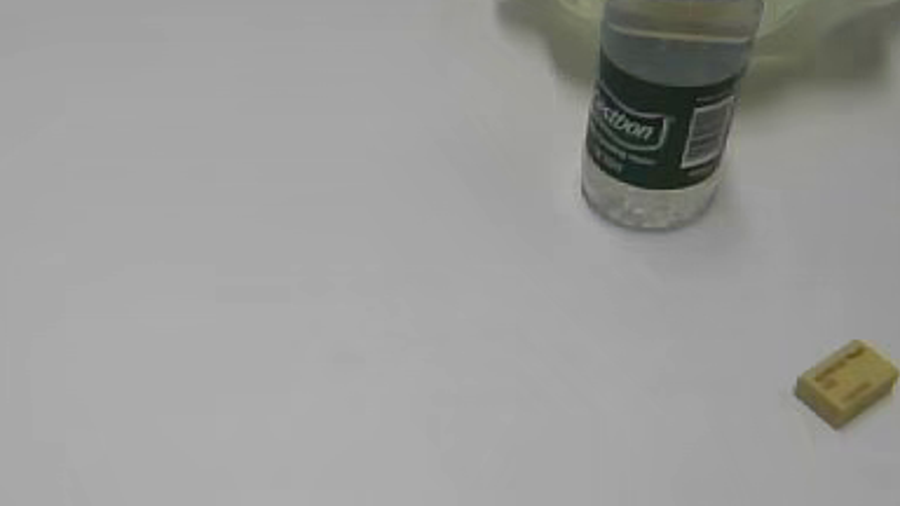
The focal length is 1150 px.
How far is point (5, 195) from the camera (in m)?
0.523
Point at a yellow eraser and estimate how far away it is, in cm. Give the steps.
Position in the image: (851, 378)
Edge pixels: (812, 408), (882, 357)
Apparent size = √((882 - 812)² + (408 - 357)²) = 87 px
Actual size ≈ 3.4 cm
Distance from the camera = focal length × actual size / apparent size = 1150 × 3.4 / 87 = 44.9 cm
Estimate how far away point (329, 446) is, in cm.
42.6
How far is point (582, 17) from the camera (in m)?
0.558
